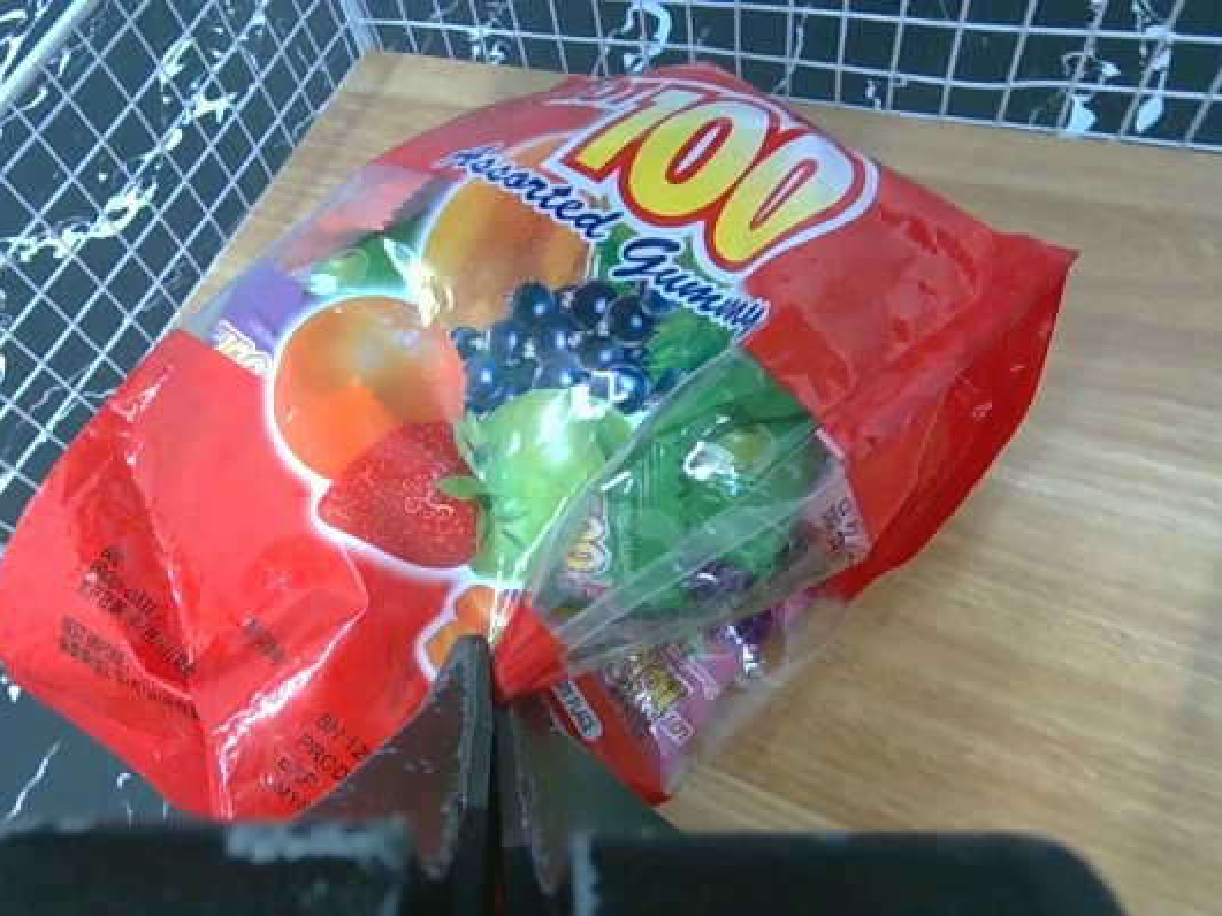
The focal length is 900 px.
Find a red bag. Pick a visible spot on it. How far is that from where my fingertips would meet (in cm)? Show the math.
Where the fingertips would meet: at (493, 680), depth ~ 14.9 cm
Red bag: at (624, 369), depth ~ 13.9 cm
Ahead = object depth - fingertip depth = 13.9 - 14.9 = -1.0 cm
Right of the fingertips ~ 2.0 cm
Down from the fingertips ~ -4.9 cm
Distance = sqrt(ahead**2 + right**2 + down**2) = sqrt((-1.0)**2 + 2.0**2 + (-4.9)**2) = 5.4 cm
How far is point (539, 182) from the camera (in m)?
0.15
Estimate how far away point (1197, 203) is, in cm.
19.4
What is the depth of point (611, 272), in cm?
14.5
